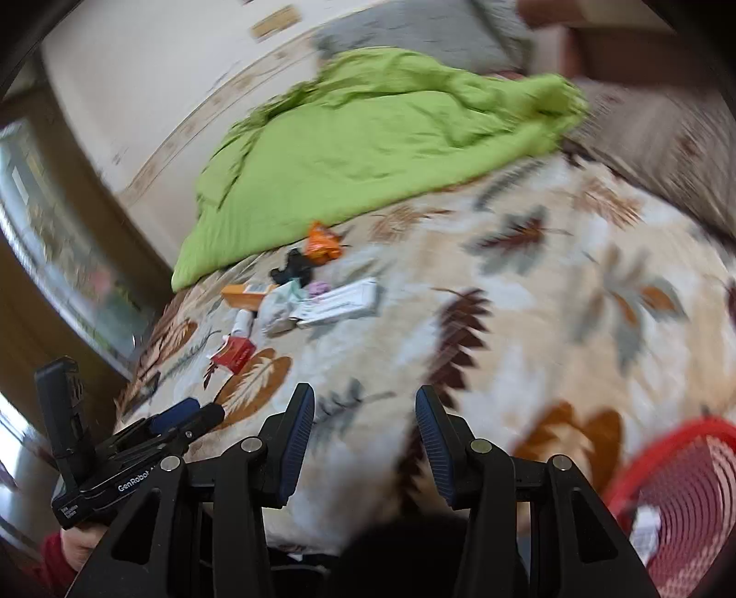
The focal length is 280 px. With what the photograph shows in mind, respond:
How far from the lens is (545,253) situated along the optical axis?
0.278m

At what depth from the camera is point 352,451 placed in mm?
227

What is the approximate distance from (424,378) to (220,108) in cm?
114.5

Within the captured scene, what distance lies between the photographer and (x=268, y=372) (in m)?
0.353

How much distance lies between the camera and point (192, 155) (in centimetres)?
86.8

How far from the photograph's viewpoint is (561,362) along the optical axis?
186 millimetres

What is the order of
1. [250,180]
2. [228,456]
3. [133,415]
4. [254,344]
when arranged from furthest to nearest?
[250,180]
[133,415]
[254,344]
[228,456]

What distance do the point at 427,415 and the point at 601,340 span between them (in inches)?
7.61

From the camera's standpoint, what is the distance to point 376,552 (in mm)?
158

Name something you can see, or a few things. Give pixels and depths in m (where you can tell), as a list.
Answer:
- red basket (681,497)
- white box (341,304): 0.365 m

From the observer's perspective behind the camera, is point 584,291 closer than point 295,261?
Yes

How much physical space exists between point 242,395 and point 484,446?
336 millimetres

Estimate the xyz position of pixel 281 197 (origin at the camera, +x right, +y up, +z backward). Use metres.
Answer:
(-0.204, 0.300, -0.639)

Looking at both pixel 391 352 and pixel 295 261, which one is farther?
pixel 295 261

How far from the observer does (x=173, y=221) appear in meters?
1.081

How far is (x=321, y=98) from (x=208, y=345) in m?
0.787

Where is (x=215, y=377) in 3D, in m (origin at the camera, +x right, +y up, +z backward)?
(-0.232, -0.094, -0.397)

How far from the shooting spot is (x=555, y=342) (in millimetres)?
201
